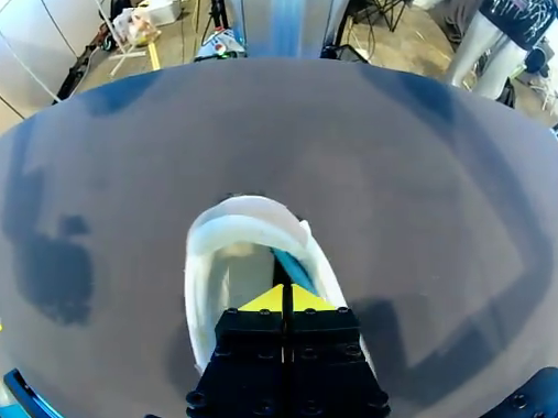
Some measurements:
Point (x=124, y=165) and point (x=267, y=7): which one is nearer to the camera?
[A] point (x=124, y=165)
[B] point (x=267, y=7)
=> A
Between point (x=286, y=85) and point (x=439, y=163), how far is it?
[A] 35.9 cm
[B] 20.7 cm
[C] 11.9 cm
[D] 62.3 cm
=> B
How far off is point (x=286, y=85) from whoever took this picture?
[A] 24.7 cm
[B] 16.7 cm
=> A
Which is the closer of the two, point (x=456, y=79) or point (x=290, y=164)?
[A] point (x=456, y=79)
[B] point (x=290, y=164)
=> B
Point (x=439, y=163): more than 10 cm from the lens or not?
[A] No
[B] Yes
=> B
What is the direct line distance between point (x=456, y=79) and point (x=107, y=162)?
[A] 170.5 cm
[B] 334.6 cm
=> A
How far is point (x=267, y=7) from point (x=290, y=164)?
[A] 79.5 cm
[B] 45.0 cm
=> B
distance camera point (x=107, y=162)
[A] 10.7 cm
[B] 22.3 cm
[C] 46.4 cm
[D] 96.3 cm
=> B
